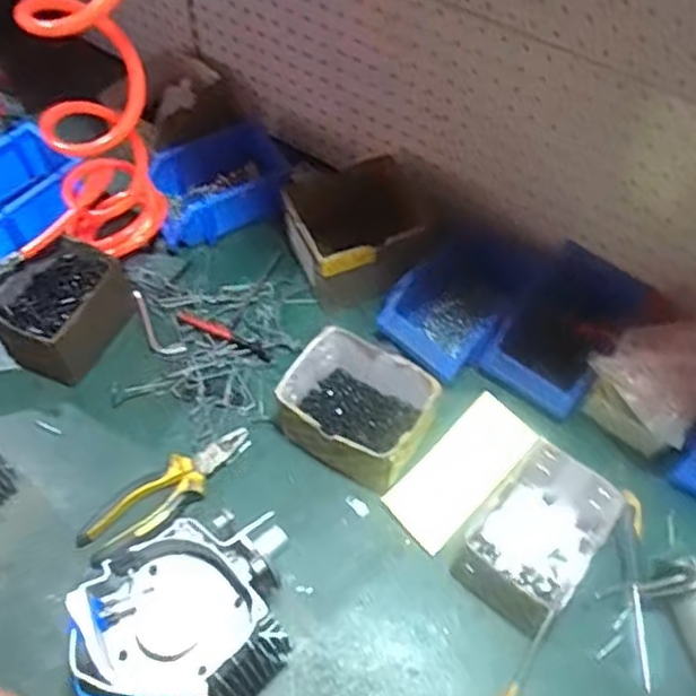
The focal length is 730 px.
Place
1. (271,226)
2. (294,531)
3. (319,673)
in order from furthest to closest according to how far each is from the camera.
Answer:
1. (271,226)
2. (294,531)
3. (319,673)

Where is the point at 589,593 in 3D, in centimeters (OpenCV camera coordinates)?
(24.1, 24.5, 72.8)

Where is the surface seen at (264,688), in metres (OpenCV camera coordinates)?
(-0.078, 0.322, 0.689)

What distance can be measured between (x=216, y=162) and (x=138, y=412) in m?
0.40

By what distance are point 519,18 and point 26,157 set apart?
648mm

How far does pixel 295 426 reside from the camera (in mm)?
771

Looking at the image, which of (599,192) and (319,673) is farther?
(599,192)

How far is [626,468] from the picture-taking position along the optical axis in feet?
2.66

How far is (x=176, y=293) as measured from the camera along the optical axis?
0.92 m

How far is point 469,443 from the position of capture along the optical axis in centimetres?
82.4

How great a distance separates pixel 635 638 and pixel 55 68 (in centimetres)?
109.2

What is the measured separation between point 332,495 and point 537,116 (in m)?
0.46

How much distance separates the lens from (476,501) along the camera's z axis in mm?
789

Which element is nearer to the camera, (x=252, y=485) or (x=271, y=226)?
(x=252, y=485)

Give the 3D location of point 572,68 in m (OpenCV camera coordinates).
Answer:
(0.221, -0.276, 0.720)

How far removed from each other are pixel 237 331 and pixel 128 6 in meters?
0.49

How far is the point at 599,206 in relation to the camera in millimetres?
817

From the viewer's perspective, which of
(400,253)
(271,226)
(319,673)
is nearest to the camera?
(319,673)

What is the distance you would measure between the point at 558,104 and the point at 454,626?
1.773 feet

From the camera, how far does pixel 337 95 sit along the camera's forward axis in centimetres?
93.0

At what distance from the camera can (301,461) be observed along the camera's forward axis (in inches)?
31.97

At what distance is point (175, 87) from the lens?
3.342ft

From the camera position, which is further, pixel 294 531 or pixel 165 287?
pixel 165 287
